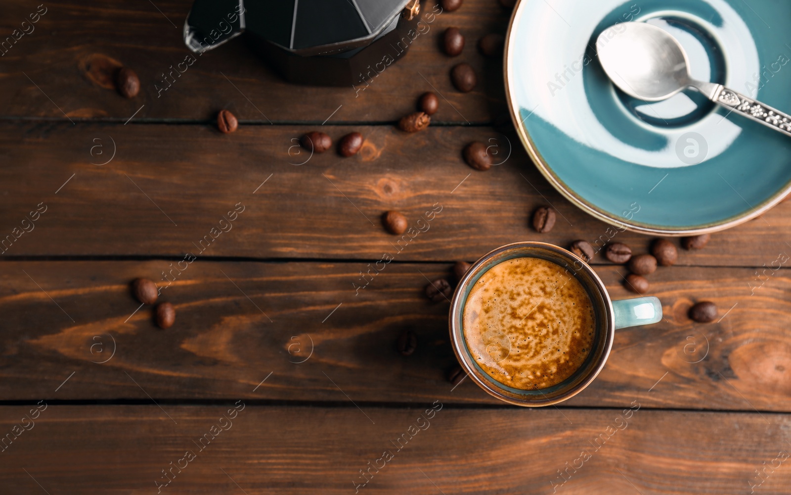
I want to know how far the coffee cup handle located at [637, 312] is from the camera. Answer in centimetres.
25.7 cm.
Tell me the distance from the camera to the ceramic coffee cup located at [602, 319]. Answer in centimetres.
26.4 cm.
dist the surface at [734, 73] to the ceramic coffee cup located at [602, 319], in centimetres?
12.6 cm.
